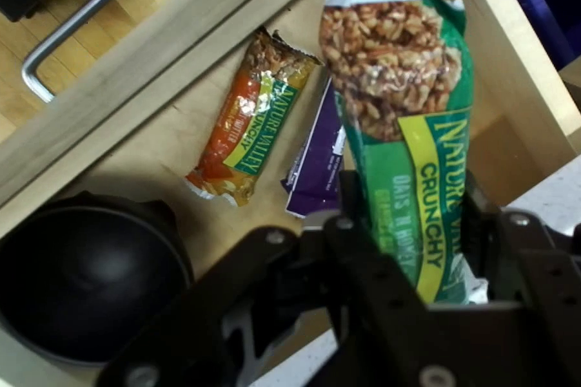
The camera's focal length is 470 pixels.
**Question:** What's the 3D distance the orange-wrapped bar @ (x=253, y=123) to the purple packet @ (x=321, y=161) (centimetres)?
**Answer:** 5.1 cm.

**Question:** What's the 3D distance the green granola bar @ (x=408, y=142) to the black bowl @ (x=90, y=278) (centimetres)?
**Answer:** 29.7 cm.

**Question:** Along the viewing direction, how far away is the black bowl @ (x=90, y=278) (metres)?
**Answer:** 0.340 m.

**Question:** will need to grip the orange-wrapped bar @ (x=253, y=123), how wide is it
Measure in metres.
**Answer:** 0.040 m.

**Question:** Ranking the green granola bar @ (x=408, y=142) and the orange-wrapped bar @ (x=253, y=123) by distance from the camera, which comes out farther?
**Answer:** The orange-wrapped bar.

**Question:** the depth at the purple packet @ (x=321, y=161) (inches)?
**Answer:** 12.2 in.

